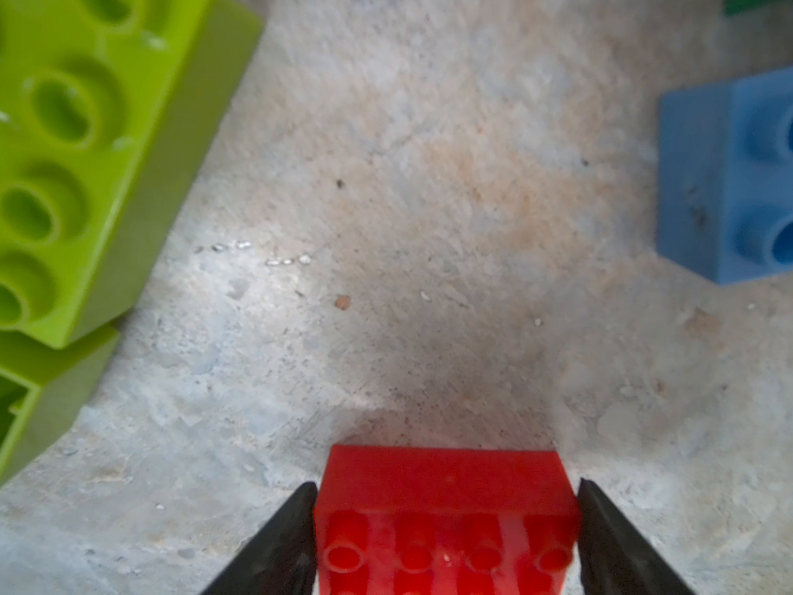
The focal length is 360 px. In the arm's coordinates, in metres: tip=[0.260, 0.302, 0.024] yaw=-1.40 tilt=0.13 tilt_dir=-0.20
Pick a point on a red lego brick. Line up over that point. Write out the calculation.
Red lego brick: pixel (430, 521)
Going straight down, the gripper lands at: (446, 494)
Offset right in the image ≈ -0.004 m
Offset up in the image ≈ 0.007 m, ignoring height (the point only appears below the landing spot because of the viewpoint)
Image right, in the arm's axes = (cos(yaw), sin(yaw)) = (cos(-1.40), sin(-1.40)) = (0.170, -0.985)
Image up, in the arm's axes = (-sin(yaw), cos(yaw)) = (0.985, 0.170)
Move = offset right · image right + offset up · image up = -0.004 · (0.170, -0.985) + 0.007 · (0.985, 0.170) = (0.006, 0.005) m
New position = tip + move = (0.260, 0.302) + (0.006, 0.005) = (0.266, 0.307) m
Distance to move = √(0.006² + 0.005²) = 0.008 m
Lined up already (within 0.02 m)? 0.008 < 0.02, so yes
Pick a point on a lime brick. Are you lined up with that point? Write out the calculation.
Lime brick: pixel (94, 46)
Going straight down, the gripper lands at: (446, 494)
Offset right in the image ≈ -0.050 m
Offset up in the image ≈ 0.092 m
Image right, in the arm's axes = (cos(yaw), sin(yaw)) = (cos(-1.40), sin(-1.40)) = (0.170, -0.985)
Image up, in the arm's axes = (-sin(yaw), cos(yaw)) = (0.985, 0.170)
Move = offset right · image right + offset up · image up = -0.050 · (0.170, -0.985) + 0.092 · (0.985, 0.170) = (0.082, 0.065) m
New position = tip + move = (0.260, 0.302) + (0.082, 0.065) = (0.342, 0.367) m
Distance to move = √(0.082² + 0.065²) = 0.105 m
Lined up (within 0.02 m)? 0.105 ≥ 0.02, so no
